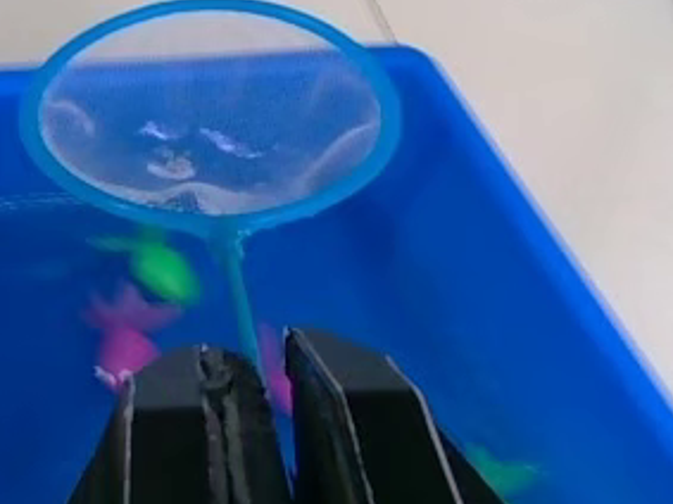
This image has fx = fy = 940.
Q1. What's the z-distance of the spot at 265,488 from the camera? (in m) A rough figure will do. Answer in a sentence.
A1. In camera coordinates, the spot at 265,488 has a depth of 0.07 metres.

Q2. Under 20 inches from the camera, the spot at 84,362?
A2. yes

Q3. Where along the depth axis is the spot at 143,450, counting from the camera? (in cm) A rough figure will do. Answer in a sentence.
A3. From the viewpoint of this photo, the spot at 143,450 is 7 centimetres away.

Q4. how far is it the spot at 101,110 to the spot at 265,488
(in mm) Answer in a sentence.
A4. The distance of the spot at 101,110 from the spot at 265,488 is about 133 millimetres.

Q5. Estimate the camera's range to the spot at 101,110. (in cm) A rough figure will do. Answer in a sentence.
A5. In camera coordinates, the spot at 101,110 has a depth of 19 centimetres.

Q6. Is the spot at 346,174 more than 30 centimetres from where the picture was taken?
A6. no

